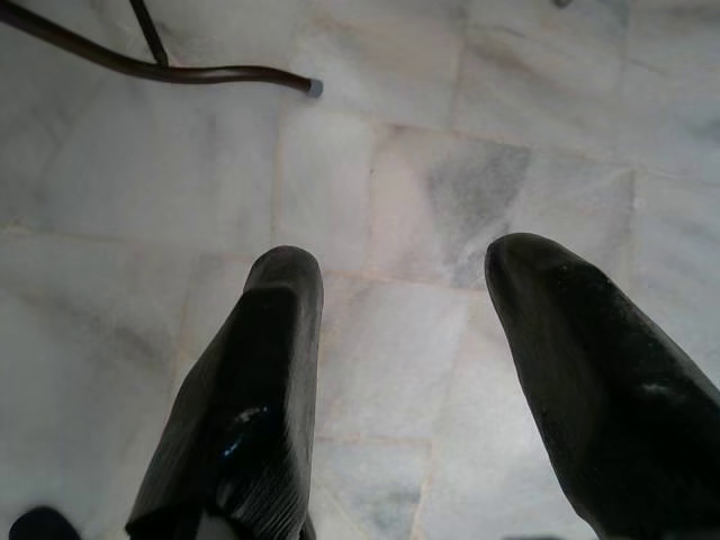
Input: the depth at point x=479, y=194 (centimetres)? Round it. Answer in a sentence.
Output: Point x=479, y=194 lies at roughly 73 cm from the camera.
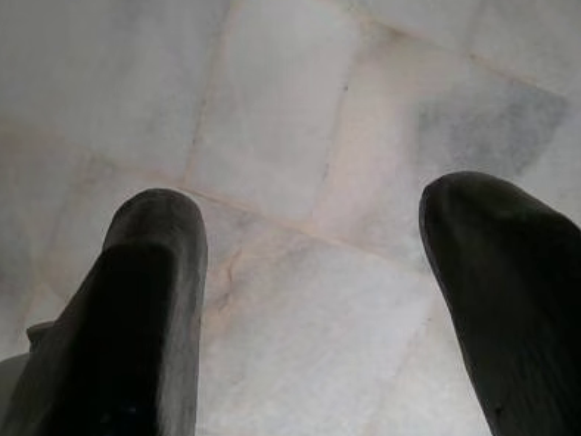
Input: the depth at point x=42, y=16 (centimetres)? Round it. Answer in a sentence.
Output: Point x=42, y=16 lies at roughly 63 cm from the camera.
